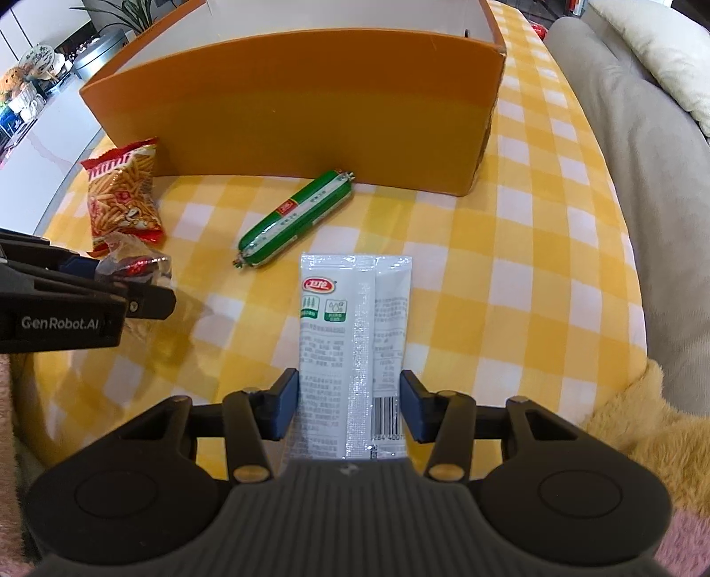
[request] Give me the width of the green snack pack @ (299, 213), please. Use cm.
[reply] 2.4 cm.
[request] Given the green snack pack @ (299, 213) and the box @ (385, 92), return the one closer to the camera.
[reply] The box.
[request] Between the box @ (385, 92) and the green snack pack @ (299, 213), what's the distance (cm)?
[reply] 8.8 cm.
